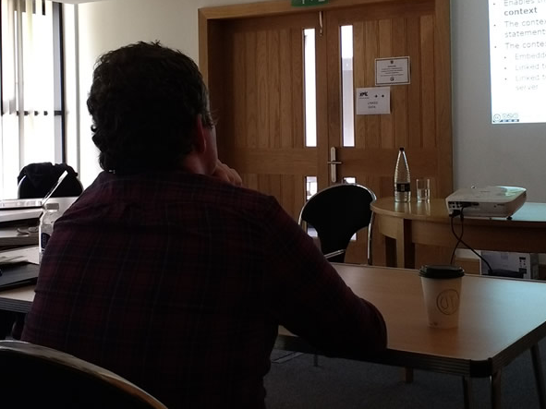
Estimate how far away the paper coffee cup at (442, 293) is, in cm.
145.4
